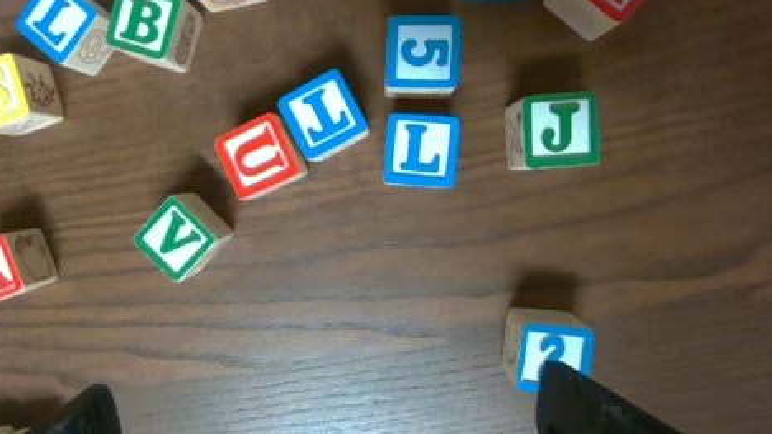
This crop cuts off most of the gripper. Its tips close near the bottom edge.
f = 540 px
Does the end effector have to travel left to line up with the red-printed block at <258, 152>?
Yep.

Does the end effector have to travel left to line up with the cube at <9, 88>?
Yep.

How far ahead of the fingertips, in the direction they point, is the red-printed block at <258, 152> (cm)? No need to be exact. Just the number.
16

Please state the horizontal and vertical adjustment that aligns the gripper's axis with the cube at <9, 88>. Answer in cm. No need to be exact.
left: 14, up: 3

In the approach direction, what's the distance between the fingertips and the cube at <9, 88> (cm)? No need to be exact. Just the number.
18

